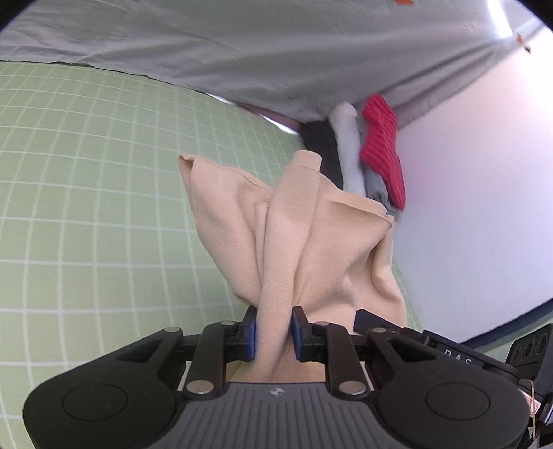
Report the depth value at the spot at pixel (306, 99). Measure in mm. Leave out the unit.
593
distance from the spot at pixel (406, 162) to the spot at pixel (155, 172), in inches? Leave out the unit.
28
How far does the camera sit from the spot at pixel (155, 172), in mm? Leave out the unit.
303
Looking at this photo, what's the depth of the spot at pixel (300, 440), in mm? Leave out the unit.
42
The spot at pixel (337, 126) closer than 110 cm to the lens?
yes
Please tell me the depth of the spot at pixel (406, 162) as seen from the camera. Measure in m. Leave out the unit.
0.69
